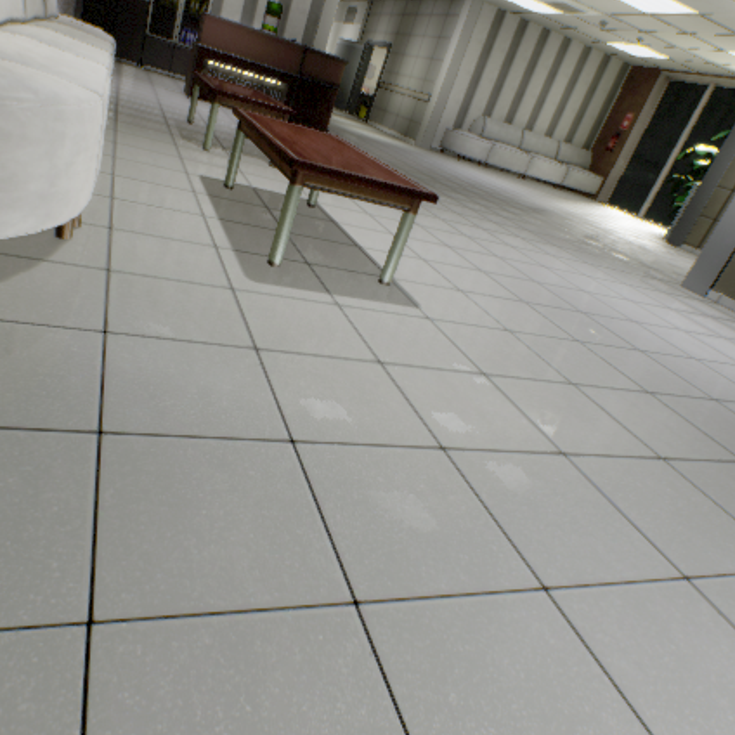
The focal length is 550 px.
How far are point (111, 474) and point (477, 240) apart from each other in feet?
14.3

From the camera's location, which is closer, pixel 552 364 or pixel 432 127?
pixel 552 364

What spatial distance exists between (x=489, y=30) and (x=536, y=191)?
159 inches

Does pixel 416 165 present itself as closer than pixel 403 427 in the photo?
No

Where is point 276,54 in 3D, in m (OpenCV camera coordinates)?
(-1.42, -4.83, 8.07)

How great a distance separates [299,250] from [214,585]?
2.27m

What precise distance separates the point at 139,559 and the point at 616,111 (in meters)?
16.8

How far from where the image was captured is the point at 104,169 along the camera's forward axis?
3.24 meters

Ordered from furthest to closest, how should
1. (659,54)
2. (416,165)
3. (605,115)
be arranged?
1. (605,115)
2. (659,54)
3. (416,165)

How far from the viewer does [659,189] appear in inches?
542

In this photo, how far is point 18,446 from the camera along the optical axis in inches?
45.8

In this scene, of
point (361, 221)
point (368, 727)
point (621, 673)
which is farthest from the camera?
point (361, 221)

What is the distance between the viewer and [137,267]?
216 centimetres

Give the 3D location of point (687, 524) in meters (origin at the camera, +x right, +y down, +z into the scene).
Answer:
(0.98, 0.48, 1.90)

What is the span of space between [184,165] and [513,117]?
39.7 ft

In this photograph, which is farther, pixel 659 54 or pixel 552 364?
pixel 659 54

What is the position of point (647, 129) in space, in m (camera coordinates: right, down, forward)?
(6.82, -5.96, 14.13)

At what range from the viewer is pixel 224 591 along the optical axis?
106 centimetres

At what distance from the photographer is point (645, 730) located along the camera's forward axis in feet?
3.82

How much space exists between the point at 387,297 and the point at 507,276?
158 cm

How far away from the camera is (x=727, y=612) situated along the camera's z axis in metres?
1.57

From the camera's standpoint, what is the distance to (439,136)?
44.1 feet

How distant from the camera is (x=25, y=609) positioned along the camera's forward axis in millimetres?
890
